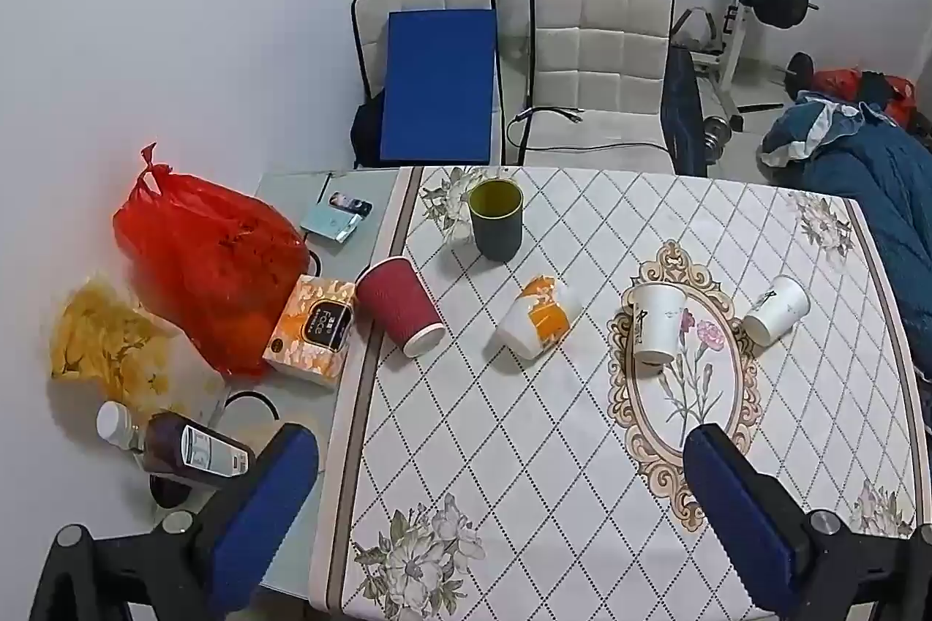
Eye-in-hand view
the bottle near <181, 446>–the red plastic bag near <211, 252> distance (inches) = 9.5
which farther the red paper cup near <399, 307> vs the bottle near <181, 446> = red paper cup
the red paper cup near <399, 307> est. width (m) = 0.076
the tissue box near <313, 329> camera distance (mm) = 540
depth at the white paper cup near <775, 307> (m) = 0.515
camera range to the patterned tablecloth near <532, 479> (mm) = 486
